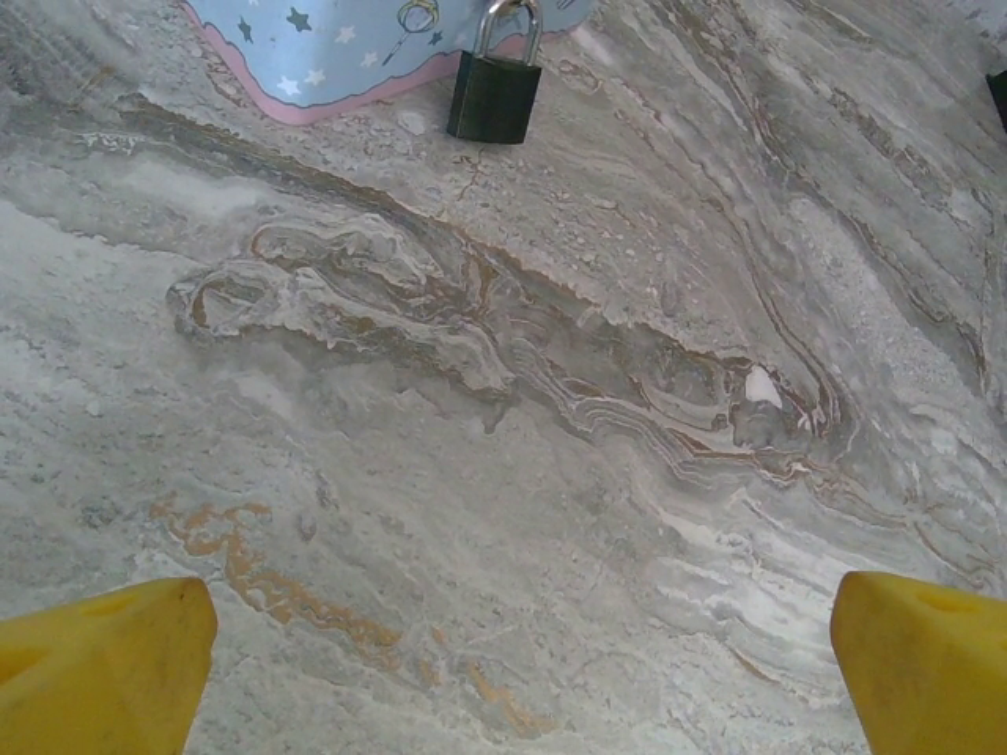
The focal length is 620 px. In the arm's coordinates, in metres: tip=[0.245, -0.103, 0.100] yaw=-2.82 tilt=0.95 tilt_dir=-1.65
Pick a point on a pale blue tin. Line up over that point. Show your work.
Pale blue tin: at (354, 44)
Spot straight below the gripper: (364, 621)
Gap right in the image ≈ -0.029 m
Gap up in the image ≈ 0.157 m
Image right, in the arm's axes = (cos(yaw), sin(yaw)) = (cos(-2.82), sin(-2.82)) = (-0.949, -0.316)
Image up, in the arm's axes = (-sin(yaw), cos(yaw)) = (0.316, -0.949)
Move = gap right × image right + gap up × image up = -0.029 × (-0.949, -0.316) + 0.157 × (0.316, -0.949) = (0.077, -0.140) m
New position = tip + move = (0.245, -0.103) + (0.077, -0.140) = (0.322, -0.243) m
Length of the move = √(0.077² + (-0.140)²) = 0.160 m
Already lined up (within 0.02 m)? 0.160 ≥ 0.02, so no
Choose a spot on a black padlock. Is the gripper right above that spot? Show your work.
Black padlock: at (491, 99)
Spot straight below the gripper: (364, 621)
Gap right in the image ≈ 0.023 m
Gap up in the image ≈ 0.173 m
Image right, in the arm's axes = (cos(yaw), sin(yaw)) = (cos(-2.82), sin(-2.82)) = (-0.949, -0.316)
Image up, in the arm's axes = (-sin(yaw), cos(yaw)) = (0.316, -0.949)
Move = gap right × image right + gap up × image up = 0.023 × (-0.949, -0.316) + 0.173 × (0.316, -0.949) = (0.033, -0.171) m
New position = tip + move = (0.245, -0.103) + (0.033, -0.171) = (0.278, -0.274) m
Length of the move = √(0.033² + (-0.171)²) = 0.174 m
Lined up (within 0.02 m)? 0.174 ≥ 0.02, so no
